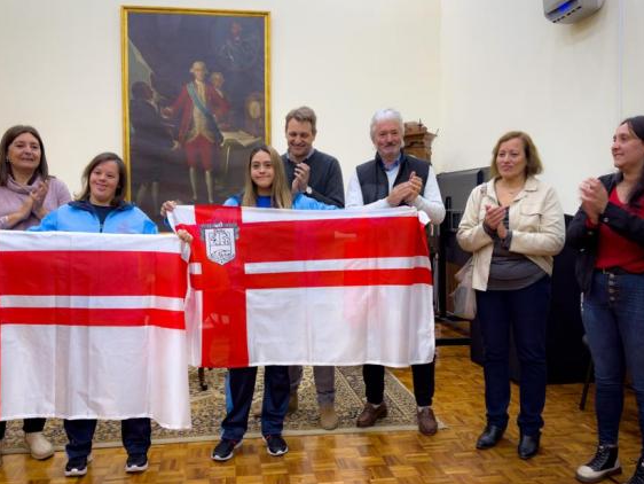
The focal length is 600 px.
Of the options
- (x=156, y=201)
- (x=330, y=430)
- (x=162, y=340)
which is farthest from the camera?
(x=156, y=201)

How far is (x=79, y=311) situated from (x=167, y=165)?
4.22 m

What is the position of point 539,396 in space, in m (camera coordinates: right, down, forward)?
(1.01, 0.72, 2.83)

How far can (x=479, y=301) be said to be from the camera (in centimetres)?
293

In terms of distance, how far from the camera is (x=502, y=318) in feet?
9.42

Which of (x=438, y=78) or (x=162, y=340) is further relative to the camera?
(x=438, y=78)

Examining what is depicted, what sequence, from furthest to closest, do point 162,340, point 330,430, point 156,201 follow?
1. point 156,201
2. point 330,430
3. point 162,340

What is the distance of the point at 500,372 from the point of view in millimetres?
2912

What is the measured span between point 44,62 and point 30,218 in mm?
4320

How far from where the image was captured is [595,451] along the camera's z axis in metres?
2.93

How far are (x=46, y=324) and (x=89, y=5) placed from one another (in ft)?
16.6

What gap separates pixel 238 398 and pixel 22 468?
3.40 ft

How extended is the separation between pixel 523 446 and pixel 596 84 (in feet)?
9.16

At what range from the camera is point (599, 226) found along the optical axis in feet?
8.20

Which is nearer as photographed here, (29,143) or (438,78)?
(29,143)

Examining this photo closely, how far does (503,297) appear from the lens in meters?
2.87

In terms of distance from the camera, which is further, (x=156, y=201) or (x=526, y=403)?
(x=156, y=201)

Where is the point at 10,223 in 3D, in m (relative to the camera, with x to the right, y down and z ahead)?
(-1.47, -0.09, 2.80)

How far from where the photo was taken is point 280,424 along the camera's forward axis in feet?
9.48

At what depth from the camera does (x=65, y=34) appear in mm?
6484

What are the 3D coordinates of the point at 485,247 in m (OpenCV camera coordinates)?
(0.77, 0.02, 2.86)

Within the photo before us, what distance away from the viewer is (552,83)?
4886 millimetres

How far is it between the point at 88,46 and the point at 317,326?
508 centimetres
